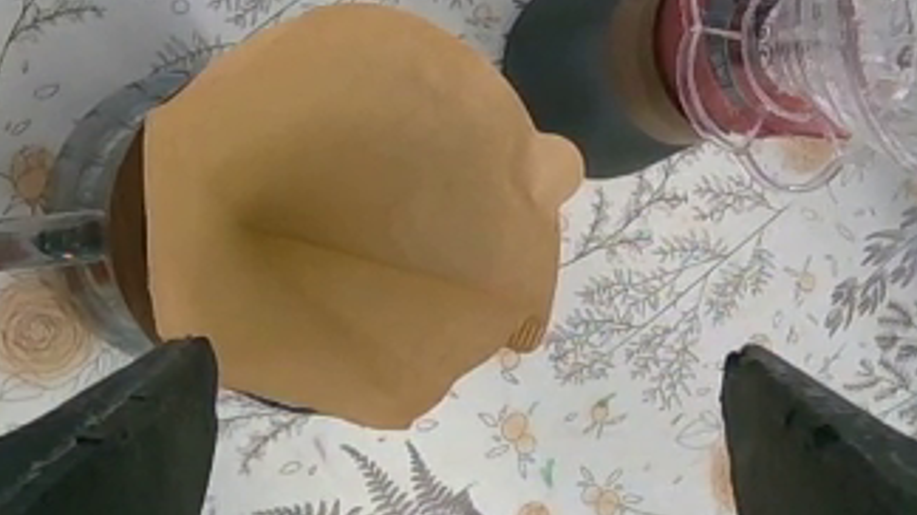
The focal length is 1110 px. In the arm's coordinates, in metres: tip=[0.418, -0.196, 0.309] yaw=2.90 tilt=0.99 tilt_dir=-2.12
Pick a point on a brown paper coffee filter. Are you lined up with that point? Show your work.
Brown paper coffee filter: pixel (355, 193)
Where the gripper would land, going straight down: (247, 325)
Offset right in the picture ≈ 0.040 m
Offset up in the picture ≈ 0.036 m
Picture right, in the arm's axes = (cos(yaw), sin(yaw)) = (cos(2.90), sin(2.90)) = (-0.971, 0.239)
Picture up, in the arm's axes = (-sin(yaw), cos(yaw)) = (-0.239, -0.971)
Move = offset right × picture right + offset up × picture up = 0.040 × (-0.971, 0.239) + 0.036 × (-0.239, -0.971) = (-0.047, -0.025) m
Goal = tip + move = (0.418, -0.196) + (-0.047, -0.025) = (0.371, -0.221) m
Length of the move = √((-0.047)² + (-0.025)²) = 0.053 m
Lined up (within 0.02 m)? 0.053 ≥ 0.02, so no
